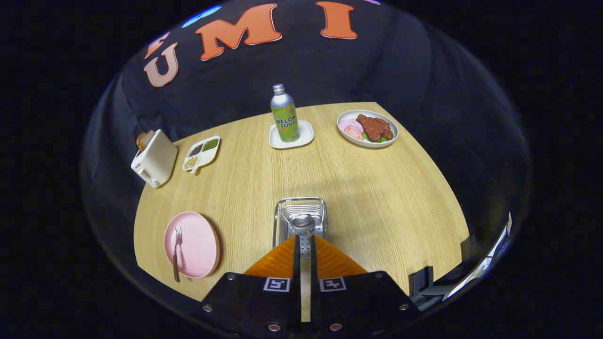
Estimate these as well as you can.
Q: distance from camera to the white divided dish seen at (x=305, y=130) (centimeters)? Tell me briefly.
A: The depth is 46.3 cm.
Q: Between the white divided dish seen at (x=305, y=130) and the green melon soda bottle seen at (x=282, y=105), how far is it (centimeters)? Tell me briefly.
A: Around 15.0 cm, point to point.
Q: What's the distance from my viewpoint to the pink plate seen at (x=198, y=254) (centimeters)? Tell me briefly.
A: I'd estimate 24.2 cm.
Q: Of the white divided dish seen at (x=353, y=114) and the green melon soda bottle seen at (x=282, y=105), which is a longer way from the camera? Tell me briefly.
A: The white divided dish is deeper.
